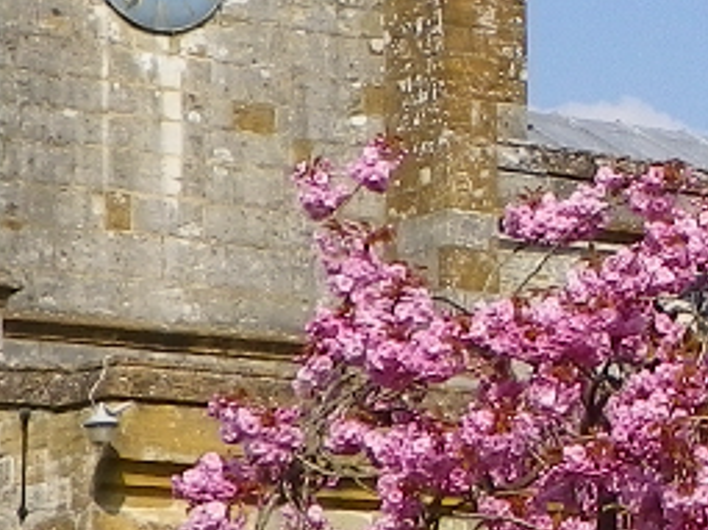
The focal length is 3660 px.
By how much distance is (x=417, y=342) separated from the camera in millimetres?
14627

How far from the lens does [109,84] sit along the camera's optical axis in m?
23.7

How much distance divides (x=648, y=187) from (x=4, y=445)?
6672 mm

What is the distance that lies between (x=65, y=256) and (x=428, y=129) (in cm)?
249

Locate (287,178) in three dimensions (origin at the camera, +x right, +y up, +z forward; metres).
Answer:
(-0.42, 0.56, 24.12)

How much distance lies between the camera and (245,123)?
24068 mm

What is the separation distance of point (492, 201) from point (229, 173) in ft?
5.59

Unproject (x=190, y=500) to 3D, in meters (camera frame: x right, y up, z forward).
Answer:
(-0.67, -0.97, 15.29)

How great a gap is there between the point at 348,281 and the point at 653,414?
1767 mm

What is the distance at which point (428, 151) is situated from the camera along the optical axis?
2381 centimetres

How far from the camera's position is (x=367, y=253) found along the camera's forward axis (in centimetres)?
1502

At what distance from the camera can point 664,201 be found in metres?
15.0

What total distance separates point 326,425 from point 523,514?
1.36 m

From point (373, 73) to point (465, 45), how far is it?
744mm

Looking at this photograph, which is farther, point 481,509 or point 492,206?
point 492,206

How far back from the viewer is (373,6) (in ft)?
80.4

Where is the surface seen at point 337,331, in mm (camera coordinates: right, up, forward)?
(-63, -268, 14844)

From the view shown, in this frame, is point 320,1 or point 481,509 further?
point 320,1

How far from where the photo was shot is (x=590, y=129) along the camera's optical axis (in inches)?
1460
